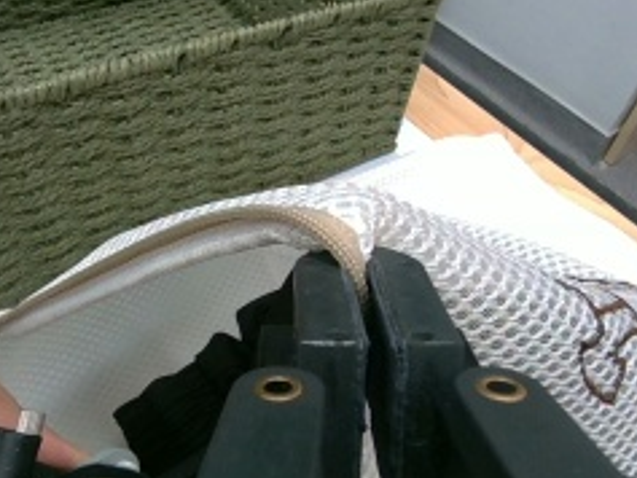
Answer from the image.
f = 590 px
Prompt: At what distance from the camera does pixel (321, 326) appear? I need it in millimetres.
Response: The camera is 81 millimetres from pixel (321, 326).

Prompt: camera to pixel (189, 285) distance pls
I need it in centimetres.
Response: Its depth is about 28.2 centimetres.

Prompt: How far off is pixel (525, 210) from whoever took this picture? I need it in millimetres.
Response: Depth: 376 millimetres.

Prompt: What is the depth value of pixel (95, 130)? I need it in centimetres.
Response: Roughly 25.3 centimetres.

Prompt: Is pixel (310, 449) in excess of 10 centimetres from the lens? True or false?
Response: False.

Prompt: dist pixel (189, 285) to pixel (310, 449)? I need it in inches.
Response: approx 9.1 inches

